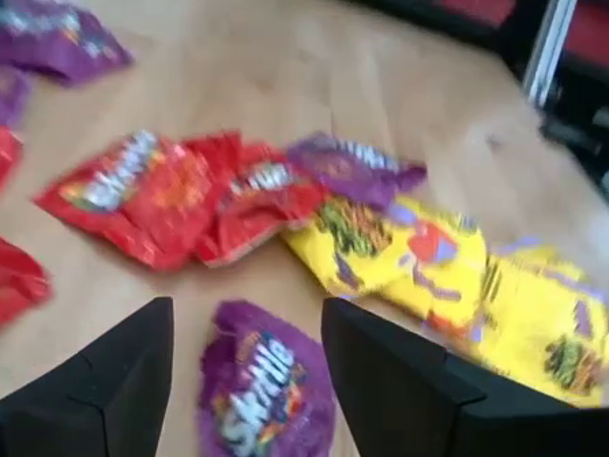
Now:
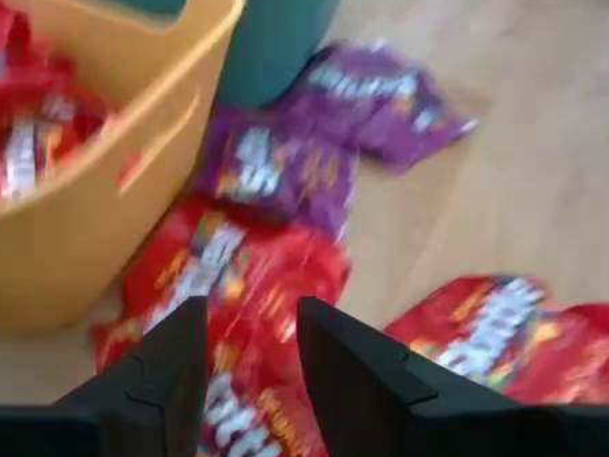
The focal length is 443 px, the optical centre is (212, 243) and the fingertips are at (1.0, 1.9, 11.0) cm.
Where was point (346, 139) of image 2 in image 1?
[25, 63]
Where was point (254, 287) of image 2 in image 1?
out of view
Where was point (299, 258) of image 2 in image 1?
out of view
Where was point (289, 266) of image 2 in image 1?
out of view
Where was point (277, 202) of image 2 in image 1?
out of view
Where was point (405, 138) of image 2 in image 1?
[76, 59]
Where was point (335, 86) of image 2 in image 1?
[12, 21]
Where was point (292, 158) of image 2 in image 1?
out of view
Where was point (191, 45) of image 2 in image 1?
out of view
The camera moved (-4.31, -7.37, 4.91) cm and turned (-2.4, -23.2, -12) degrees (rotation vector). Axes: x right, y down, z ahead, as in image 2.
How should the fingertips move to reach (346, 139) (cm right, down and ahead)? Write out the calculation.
In image 1: (25, 63)
Lens distortion: small
With the camera's turn undone = (25, 63) rotated by (2.4, 23.2, 12) degrees = (252, 38)
Shift in y = 38 - 139 = -101 px
Pixels from centre = 38 - 243 = -205 px
Depth = (focal length · move down - pixels from centre · move ahead) / shift = (443 · (-7.37) - (-205) · 4.91) / (-101) = (-3264.91 - (-1006.55)) / (-101) = -2258.36 / (-101) = 22.4 cm
Right of the camera = (x - centre x) · depth / focal length = (346 - 212) · 22.4 / 443 = 6.8 cm
Down from the camera = (y - centre y) · depth / focal length = (139 - 243) · 22.4 / 443 = -5.3 cm
From the fingertips = (right, down, depth) - fingertips = (6.8, -5.3, 22.4) - (1.0, 1.9, 11.0) = (5.8, -7.2, 11.4) cm
Between the fingers? no
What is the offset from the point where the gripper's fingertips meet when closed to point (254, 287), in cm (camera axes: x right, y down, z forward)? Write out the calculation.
In image 1: out of view, so can't triangulate
Depth ≈ 15.7 cm
Right of the camera = (x - centre x) · depth / focal length = (254 - 212) · 15.7 / 443 = 1.5 cm
Down from the camera = (y - centre y) · depth / focal length = (287 - 243) · 15.7 / 443 = 1.6 cm
From the fingertips = (right, down, depth) - fingertips = (1.5, 1.6, 15.7) - (1.0, 1.9, 11.0) = (0.5, -0.3, 4.7) cm
Between the fingers? no
